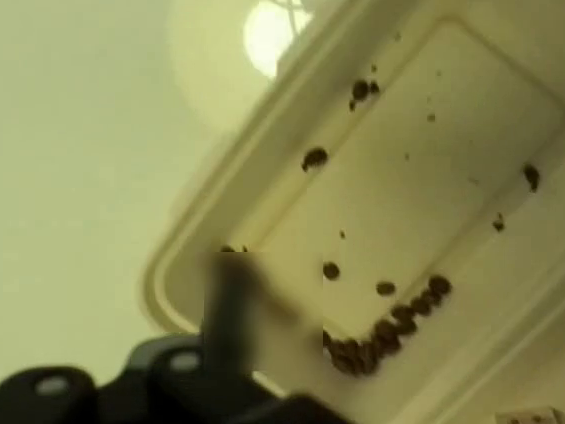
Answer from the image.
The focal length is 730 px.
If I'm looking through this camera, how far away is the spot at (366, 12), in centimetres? 33.6 cm
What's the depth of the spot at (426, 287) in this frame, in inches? 14.9 in
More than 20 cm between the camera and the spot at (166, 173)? yep
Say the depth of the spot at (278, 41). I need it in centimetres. 36.6 cm
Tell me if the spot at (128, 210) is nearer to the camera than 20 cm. nope
